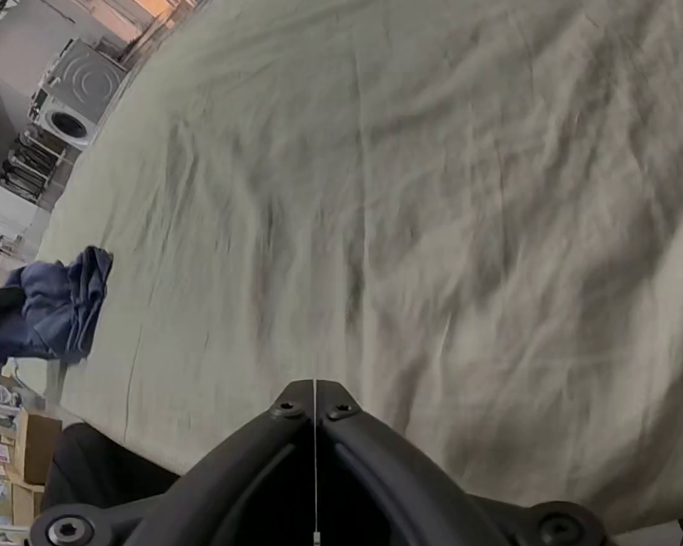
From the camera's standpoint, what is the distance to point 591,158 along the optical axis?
0.13m

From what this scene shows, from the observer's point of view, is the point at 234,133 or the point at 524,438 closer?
the point at 524,438

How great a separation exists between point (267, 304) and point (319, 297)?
0.124ft

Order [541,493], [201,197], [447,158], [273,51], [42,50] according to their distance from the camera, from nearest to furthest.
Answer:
[541,493] → [447,158] → [201,197] → [273,51] → [42,50]

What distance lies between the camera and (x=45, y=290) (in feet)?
1.22

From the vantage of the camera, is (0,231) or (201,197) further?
(0,231)

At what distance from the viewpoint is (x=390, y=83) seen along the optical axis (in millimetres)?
217

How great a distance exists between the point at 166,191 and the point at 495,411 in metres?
0.36

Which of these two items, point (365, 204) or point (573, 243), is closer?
point (573, 243)

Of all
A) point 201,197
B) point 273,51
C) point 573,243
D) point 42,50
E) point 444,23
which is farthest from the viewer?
point 42,50

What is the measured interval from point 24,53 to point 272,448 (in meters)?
8.31

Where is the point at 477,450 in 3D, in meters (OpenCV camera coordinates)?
(0.053, 0.070, 0.124)

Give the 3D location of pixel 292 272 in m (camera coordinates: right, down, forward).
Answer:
(-0.029, 0.000, 0.206)

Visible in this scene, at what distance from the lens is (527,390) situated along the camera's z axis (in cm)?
12.2

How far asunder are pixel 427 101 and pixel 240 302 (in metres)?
0.17

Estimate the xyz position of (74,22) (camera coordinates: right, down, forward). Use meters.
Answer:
(-5.348, -4.932, 4.515)

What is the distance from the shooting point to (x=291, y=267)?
0.21 m

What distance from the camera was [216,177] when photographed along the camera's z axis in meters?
0.29

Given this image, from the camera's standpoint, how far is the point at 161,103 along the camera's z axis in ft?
1.66

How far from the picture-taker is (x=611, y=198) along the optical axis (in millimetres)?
122

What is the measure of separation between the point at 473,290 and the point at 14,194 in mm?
7404

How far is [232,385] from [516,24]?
289 mm

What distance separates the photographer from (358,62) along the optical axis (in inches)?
9.59
